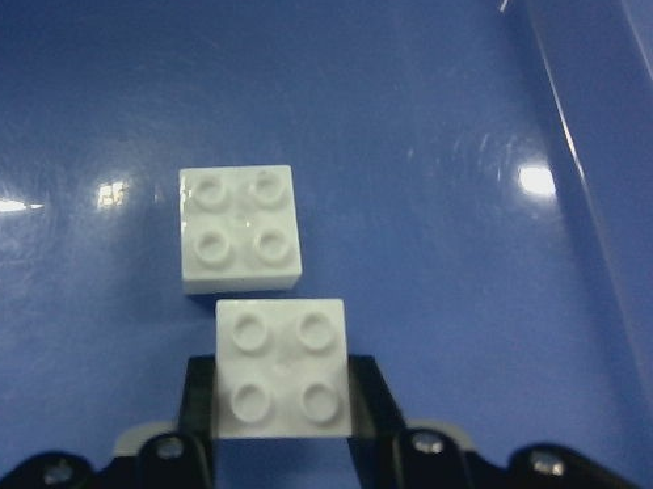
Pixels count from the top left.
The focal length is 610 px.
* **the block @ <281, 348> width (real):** 31 mm
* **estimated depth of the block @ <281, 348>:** 146 mm
